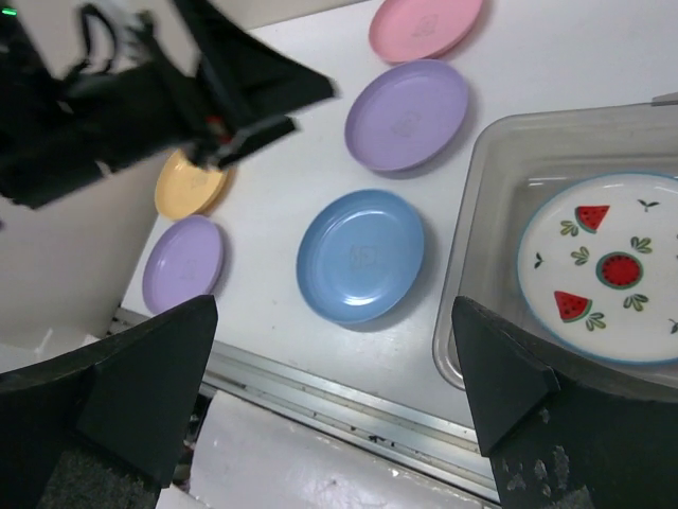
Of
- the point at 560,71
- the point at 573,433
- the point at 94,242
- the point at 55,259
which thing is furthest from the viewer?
the point at 94,242

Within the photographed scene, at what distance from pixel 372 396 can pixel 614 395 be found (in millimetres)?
488

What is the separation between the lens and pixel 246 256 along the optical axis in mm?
714

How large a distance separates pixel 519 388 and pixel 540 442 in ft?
0.040

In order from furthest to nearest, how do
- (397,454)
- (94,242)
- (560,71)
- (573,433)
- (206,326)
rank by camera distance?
(94,242) → (560,71) → (397,454) → (206,326) → (573,433)

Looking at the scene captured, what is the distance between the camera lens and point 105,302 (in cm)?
86.4

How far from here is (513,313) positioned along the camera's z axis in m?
0.475

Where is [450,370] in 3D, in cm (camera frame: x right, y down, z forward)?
(10.0, 11.6, 40.4)

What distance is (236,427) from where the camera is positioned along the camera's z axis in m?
0.592

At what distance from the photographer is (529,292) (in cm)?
46.7

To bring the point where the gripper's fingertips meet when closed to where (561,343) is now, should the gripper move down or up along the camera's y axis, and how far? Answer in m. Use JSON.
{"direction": "down", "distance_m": 0.078}

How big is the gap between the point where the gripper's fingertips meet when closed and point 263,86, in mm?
159

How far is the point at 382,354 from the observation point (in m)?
0.534

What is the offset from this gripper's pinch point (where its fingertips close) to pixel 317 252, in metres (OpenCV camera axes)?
(-0.041, -0.017, 0.482)

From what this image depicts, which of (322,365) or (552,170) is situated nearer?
(552,170)

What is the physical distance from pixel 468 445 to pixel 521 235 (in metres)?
0.244

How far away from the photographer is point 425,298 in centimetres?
53.1

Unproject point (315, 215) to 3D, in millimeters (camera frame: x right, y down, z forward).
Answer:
(-53, -57, 670)

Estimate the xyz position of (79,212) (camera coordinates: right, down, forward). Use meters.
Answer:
(-0.527, -0.076, 0.808)

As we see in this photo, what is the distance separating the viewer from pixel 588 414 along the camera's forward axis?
6.4cm

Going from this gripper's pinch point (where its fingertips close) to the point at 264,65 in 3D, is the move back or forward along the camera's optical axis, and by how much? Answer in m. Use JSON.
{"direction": "forward", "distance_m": 0.101}

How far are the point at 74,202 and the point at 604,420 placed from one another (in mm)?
940

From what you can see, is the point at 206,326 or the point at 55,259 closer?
the point at 206,326

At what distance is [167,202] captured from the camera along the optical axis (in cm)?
86.6

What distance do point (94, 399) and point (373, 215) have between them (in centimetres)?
54.3

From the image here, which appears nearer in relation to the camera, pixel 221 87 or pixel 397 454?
pixel 221 87

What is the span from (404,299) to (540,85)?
0.344 m
